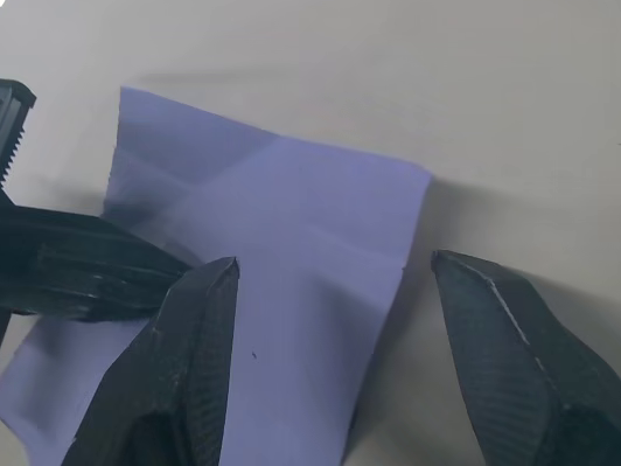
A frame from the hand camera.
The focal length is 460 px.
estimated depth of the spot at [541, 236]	10 cm.
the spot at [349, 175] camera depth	13 cm.
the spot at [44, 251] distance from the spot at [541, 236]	15 cm.
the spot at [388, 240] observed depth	12 cm.
